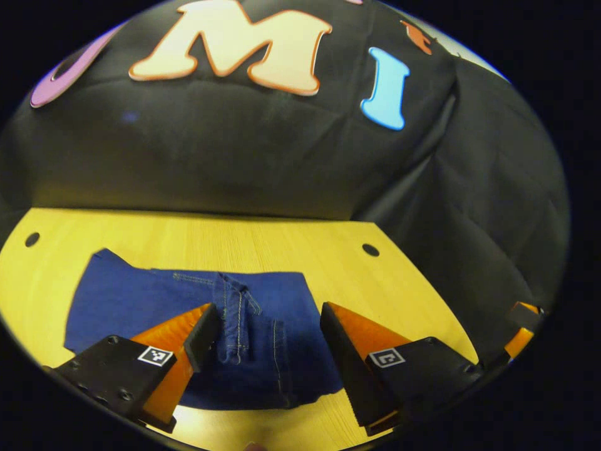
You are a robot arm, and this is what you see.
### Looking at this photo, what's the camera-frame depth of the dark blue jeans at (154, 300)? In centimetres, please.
That's 19.5 cm.

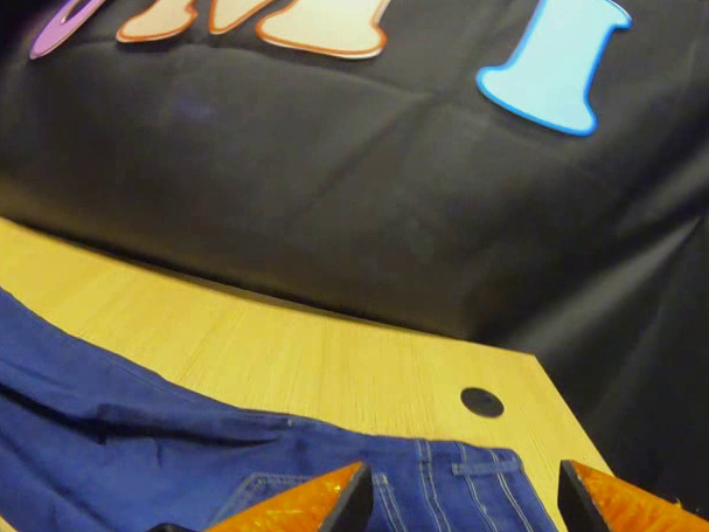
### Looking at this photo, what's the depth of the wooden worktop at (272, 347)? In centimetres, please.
That's 38.7 cm.

